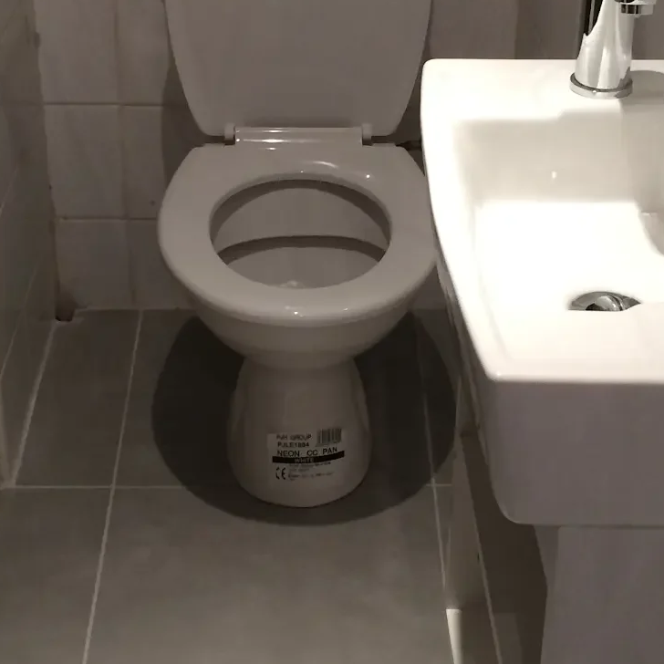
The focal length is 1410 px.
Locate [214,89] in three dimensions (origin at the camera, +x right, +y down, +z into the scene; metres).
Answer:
(-0.17, -0.36, 2.07)

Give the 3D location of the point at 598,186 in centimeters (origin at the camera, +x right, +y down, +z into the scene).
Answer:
(23, -13, 122)

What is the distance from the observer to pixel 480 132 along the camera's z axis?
1.19 m

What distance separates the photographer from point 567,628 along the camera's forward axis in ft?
3.25

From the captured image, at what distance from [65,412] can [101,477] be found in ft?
0.57

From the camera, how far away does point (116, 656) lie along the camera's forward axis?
183 cm

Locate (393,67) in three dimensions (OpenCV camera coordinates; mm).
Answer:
(91, -392, 2065)

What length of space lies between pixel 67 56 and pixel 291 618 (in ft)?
3.15

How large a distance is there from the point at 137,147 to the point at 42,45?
228 mm

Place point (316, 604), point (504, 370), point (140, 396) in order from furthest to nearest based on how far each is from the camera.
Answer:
point (140, 396)
point (316, 604)
point (504, 370)

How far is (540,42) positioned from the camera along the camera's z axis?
2007 millimetres

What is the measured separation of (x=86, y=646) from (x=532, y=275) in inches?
37.8

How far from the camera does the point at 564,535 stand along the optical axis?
951mm

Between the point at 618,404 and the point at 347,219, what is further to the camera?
the point at 347,219

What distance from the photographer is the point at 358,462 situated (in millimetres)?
2075

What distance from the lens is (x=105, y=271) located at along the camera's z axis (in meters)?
2.44

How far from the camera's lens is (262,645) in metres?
1.85

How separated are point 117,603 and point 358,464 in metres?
0.40

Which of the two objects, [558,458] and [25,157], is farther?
[25,157]

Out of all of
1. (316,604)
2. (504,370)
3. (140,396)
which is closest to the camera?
(504,370)

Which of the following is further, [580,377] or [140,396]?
[140,396]

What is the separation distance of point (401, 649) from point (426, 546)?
19cm

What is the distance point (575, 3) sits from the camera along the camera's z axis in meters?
1.76
